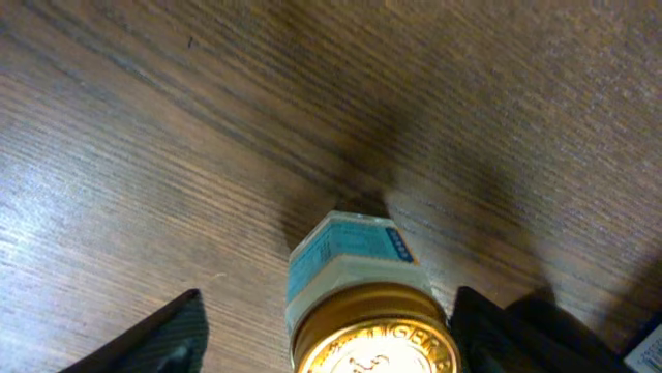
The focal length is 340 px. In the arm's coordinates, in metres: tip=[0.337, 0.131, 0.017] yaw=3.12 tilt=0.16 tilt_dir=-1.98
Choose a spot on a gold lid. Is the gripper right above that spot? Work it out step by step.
Gold lid: pixel (373, 331)
Where the gripper would land: (325, 254)
Error right in the picture ~ 0.008 m
Error up in the picture ~ 0.012 m (as if seen from straight overhead; perspective puts the point's pixel below the landing spot)
Picture right, in the arm's axes = (cos(yaw), sin(yaw)) = (cos(3.12), sin(3.12)) = (-1.000, 0.022)
Picture up, in the arm's axes = (-sin(yaw), cos(yaw)) = (-0.022, -1.000)
Move = error right * picture right + error up * picture up = 0.008 * (-1.000, 0.022) + 0.012 * (-0.022, -1.000) = (-0.008, -0.012) m
New position = tip + move = (0.337, 0.131) + (-0.008, -0.012) = (0.329, 0.119) m
Length of the move = sqrt((-0.008)**2 + (-0.012)**2) = 0.014 m
Lined up (within 0.02 m)? 0.014 < 0.02, so yes
